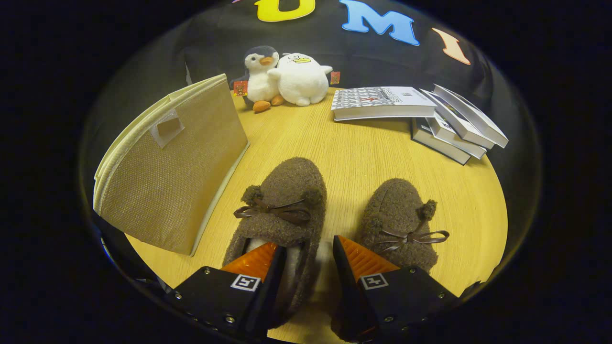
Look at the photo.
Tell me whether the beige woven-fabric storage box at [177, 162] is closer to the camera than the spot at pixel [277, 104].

Yes.

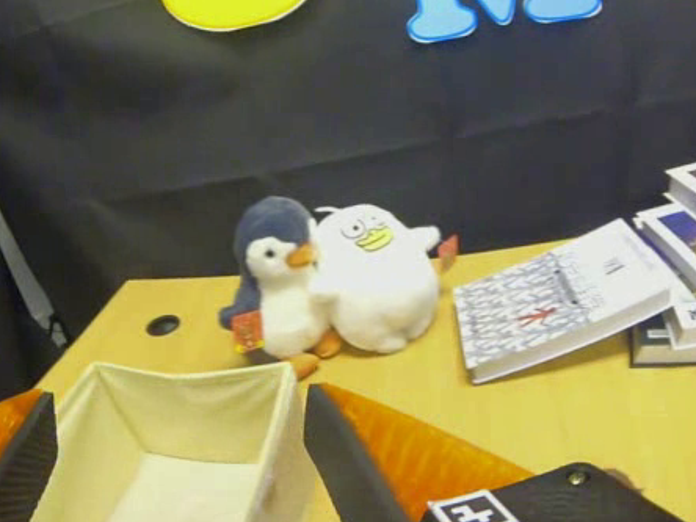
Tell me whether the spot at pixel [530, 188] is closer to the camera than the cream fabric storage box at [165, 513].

No.

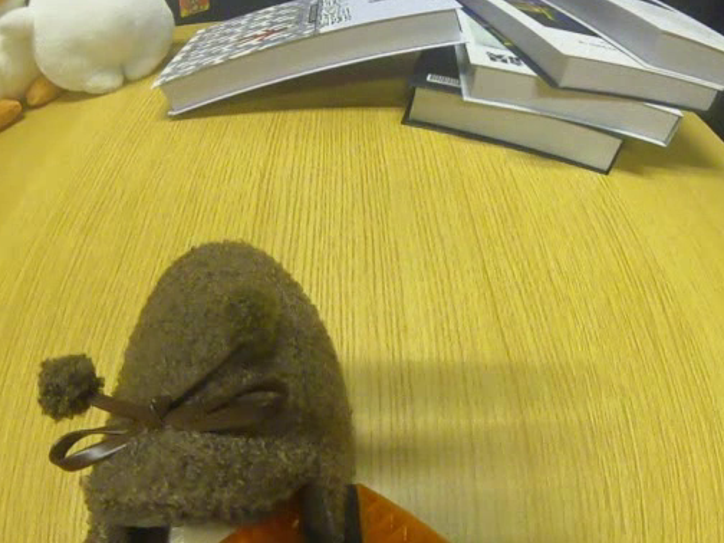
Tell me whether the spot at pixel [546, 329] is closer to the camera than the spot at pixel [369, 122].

Yes.

